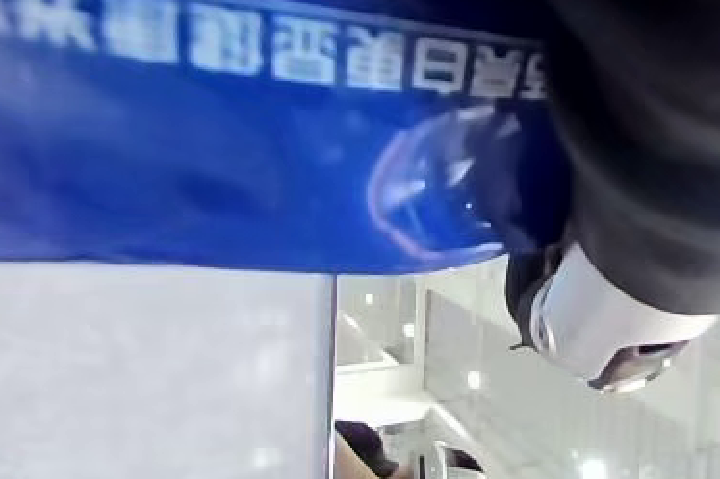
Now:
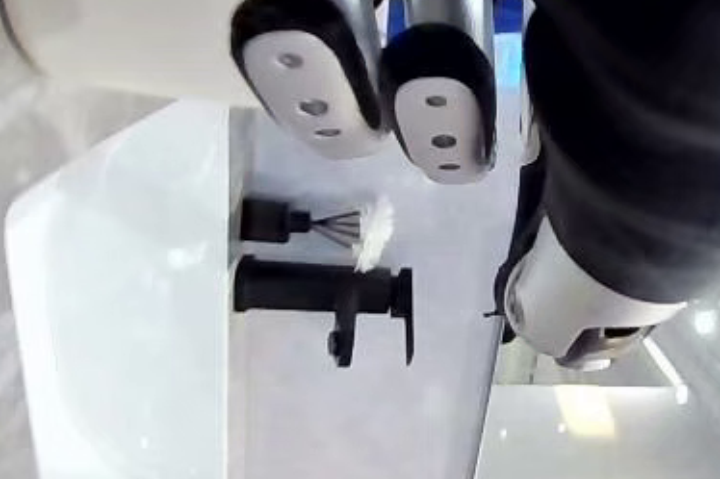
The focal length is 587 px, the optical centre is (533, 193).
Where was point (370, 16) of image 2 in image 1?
out of view
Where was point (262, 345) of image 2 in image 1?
out of view
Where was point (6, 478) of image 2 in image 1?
out of view
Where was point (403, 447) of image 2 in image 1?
out of view
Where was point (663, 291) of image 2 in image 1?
on the gripper
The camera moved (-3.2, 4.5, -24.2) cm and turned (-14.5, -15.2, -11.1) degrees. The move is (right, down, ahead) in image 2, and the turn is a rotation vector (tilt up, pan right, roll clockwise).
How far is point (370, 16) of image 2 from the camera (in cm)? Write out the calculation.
In image 1: out of view, so can't triangulate
Depth: about 10.0 cm
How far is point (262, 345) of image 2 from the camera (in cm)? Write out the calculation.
In image 1: out of view, so can't triangulate
Depth: about 70.2 cm
